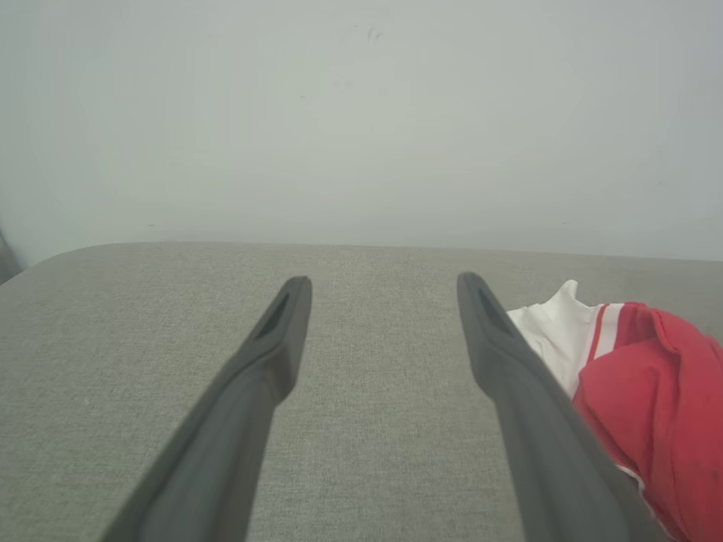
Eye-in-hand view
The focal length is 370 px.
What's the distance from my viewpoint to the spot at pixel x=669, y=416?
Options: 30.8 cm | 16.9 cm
16.9 cm
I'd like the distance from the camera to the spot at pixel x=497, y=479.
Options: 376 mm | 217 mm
217 mm
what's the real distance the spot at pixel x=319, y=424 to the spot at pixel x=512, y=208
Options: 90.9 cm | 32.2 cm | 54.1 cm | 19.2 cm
54.1 cm
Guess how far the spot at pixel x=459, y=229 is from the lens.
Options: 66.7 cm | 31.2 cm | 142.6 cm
66.7 cm
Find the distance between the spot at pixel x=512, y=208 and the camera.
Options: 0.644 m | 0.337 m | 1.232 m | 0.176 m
0.644 m
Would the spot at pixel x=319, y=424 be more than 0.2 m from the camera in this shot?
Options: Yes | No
Yes
